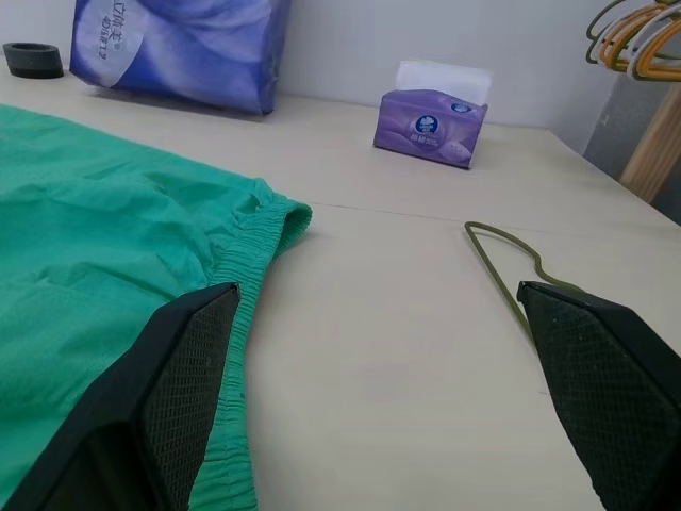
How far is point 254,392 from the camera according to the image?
0.183 metres

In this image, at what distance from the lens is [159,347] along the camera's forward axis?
2.67 inches

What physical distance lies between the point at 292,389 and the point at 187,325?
0.124 m

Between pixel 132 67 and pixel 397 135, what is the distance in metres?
0.348

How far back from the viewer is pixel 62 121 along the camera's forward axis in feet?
1.364

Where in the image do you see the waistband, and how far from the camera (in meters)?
(254, 256), 0.249 meters

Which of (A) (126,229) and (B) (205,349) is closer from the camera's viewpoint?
(B) (205,349)

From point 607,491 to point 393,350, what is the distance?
15.2 centimetres

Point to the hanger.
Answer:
(500, 266)

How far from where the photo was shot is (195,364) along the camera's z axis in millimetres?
76

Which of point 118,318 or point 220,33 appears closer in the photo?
point 118,318

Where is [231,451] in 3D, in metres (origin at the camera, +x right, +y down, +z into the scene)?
(-0.036, 0.069, 0.148)

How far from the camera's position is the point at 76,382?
151mm

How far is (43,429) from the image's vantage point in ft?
0.455

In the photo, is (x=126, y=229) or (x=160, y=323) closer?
(x=160, y=323)

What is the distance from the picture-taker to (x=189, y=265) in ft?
0.781

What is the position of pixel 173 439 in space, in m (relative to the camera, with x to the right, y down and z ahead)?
(-0.026, 0.029, 0.066)

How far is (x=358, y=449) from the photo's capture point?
6.60 inches

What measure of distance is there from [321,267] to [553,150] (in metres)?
0.514
